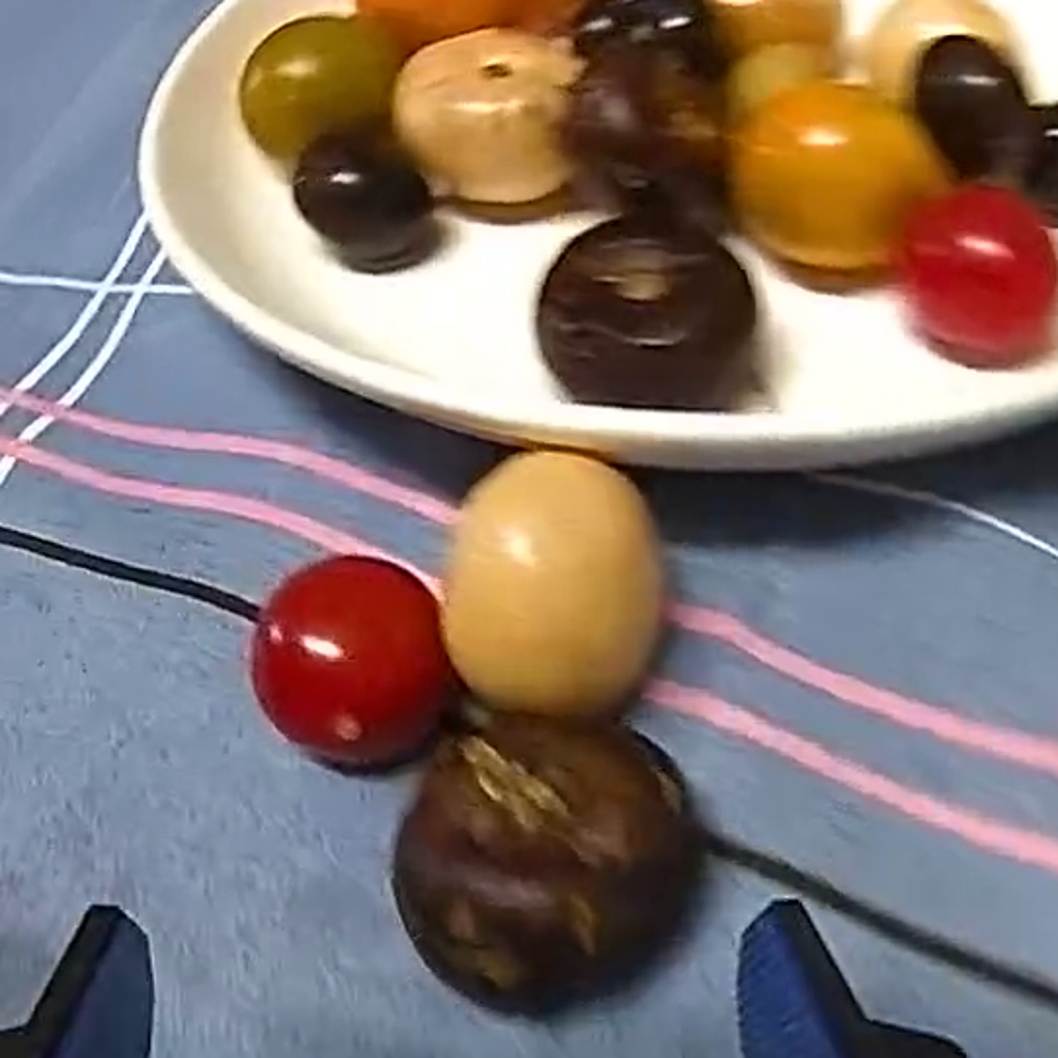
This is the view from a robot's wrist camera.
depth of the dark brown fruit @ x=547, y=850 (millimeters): 154
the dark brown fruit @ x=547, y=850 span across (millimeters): 40
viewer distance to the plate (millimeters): 231
